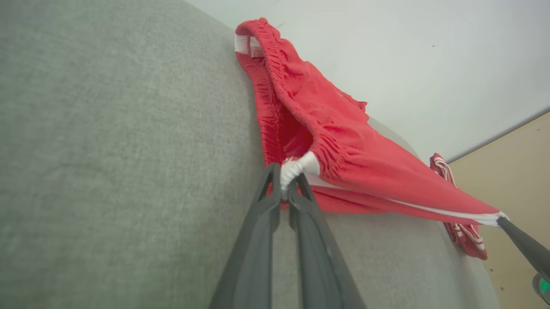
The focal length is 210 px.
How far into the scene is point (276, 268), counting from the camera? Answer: about 0.112 m
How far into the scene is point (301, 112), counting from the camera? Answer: about 0.146 m
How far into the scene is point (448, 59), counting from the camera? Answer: about 0.604 m
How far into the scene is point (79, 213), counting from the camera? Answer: about 0.074 m
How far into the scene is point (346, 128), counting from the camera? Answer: about 0.153 m
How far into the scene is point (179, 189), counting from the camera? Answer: about 0.101 m
